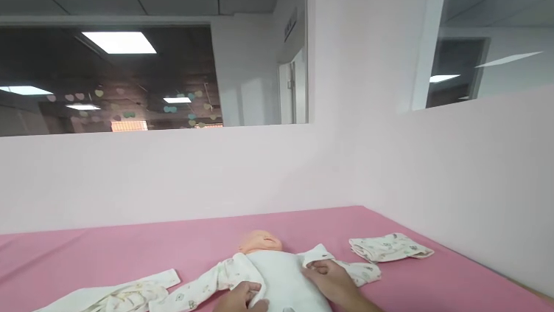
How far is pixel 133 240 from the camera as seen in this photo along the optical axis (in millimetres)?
746

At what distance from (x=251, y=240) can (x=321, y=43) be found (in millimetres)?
902

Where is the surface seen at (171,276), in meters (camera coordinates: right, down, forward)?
(-0.259, 0.388, 0.488)

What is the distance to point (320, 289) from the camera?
35.1 cm

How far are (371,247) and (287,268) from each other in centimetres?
29.7

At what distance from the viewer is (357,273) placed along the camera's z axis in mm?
471

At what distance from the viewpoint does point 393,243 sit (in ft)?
2.05

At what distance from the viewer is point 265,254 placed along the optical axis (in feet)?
1.59

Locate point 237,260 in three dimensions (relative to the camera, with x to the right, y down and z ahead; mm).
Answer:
(-83, 290, 444)

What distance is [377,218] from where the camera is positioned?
0.91 m

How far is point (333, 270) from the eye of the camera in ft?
1.27

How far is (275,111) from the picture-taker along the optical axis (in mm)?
2262

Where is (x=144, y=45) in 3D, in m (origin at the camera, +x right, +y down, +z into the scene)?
(-1.298, -1.377, 2.507)

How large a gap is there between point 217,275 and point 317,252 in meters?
0.22

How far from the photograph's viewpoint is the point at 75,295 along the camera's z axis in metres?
0.37

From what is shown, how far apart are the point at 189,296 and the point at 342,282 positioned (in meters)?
0.30
